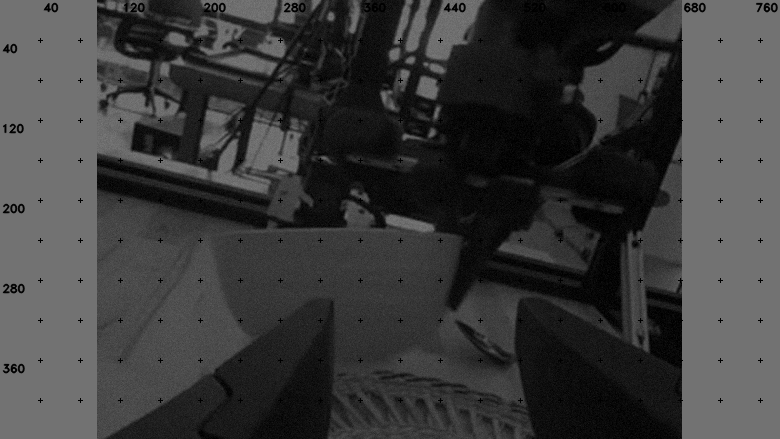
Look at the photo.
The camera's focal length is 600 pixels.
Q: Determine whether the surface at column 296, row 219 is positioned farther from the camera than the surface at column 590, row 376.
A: Yes
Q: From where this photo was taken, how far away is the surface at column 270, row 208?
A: 753 mm
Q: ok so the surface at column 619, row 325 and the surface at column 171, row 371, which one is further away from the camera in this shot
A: The surface at column 619, row 325
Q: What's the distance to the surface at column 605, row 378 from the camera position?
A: 74 mm
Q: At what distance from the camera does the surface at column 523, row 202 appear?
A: 346 mm
